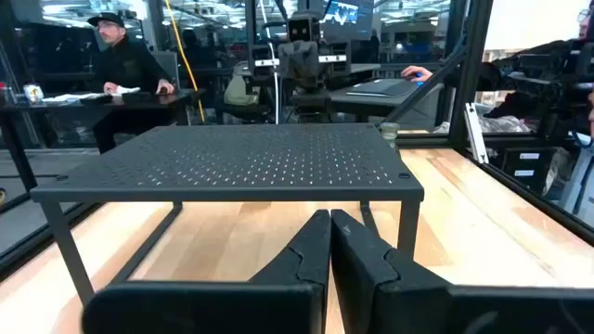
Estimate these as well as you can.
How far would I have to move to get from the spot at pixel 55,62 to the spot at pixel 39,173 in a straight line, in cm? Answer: Around 122.3 cm.
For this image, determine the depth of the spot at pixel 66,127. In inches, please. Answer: The camera is 134.9 in from the spot at pixel 66,127.
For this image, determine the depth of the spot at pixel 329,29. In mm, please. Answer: I'd estimate 1342 mm.
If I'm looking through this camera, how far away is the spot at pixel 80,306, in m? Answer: Maybe 0.313 m.
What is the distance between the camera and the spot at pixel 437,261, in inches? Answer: I'd estimate 14.5 in.
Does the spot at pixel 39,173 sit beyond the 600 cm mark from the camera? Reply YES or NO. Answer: NO
